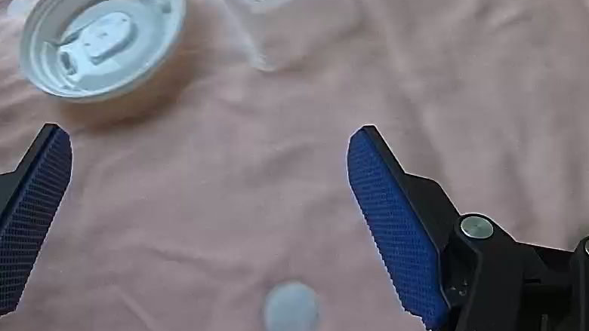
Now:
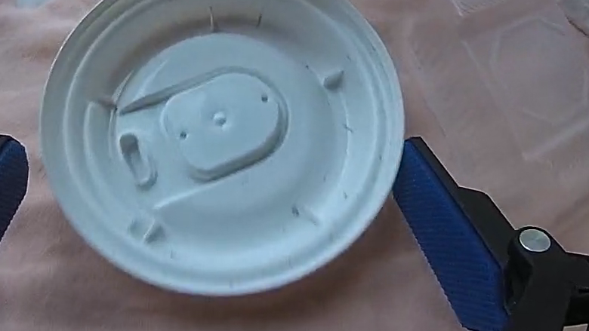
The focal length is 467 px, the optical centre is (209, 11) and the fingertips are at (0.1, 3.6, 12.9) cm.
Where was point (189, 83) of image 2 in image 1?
[90, 23]
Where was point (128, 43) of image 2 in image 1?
[61, 15]
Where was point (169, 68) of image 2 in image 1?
[82, 20]
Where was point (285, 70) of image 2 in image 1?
[139, 8]
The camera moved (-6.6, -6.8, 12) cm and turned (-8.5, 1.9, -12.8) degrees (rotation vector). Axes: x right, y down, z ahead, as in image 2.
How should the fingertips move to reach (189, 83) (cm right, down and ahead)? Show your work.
In image 1: (90, 23)
Lens distortion: small
With the camera's turn undone = (90, 23) rotated by (8.5, -1.9, 12.8) degrees = (80, -75)
Parallax in y = -75 − 83 = -158 px
Pixels from centre = -75 − 11 = -86 px
Depth = (focal length × move down − pixels from centre × move ahead) / parallax = (467 × (-6.8) − (-86) × 12) / (-158) = (-3175.6 − (-1032)) / (-158) = -2143.6 / (-158) = 13.6 cm
Right of the camera = (x − centre x) × depth / focal length = (189 − 209) × 13.6 / 467 = -0.6 cm
Down from the camera = (y − centre y) × depth / focal length = (83 − 11) × 13.6 / 467 = 2.1 cm
Offset = (right, down, depth) − fingertips = (-0.6, 2.1, 13.6) − (0.1, 3.6, 12.9) = (-0.7, -1.5, 0.7) cm
Between the fingers? maybe
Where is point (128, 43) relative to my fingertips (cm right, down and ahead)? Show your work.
In image 1: (61, 15)
Lens distortion: small
With the camera's turn undone = (61, 15) rotated by (8.5, -1.9, 12.8) degrees = (52, -90)
Parallax in y = -90 − 43 = -133 px
Pixels from centre = -90 − 11 = -101 px
Depth = (focal length × move down − pixels from centre × move ahead) / parallax = (467 × (-6.8) − (-101) × 12) / (-133) = (-3175.6 − (-1212)) / (-133) = -1963.6 / (-133) = 14.8 cm
Right of the camera = (x − centre x) × depth / focal length = (128 − 209) × 14.8 / 467 = -2.6 cm
Down from the camera = (y − centre y) × depth / focal length = (43 − 11) × 14.8 / 467 = 1.0 cm
Offset = (right, down, depth) − fingertips = (-2.6, 1.0, 14.8) − (0.1, 3.6, 12.9) = (-2.7, -2.6, 1.9) cm
Between the fingers? no
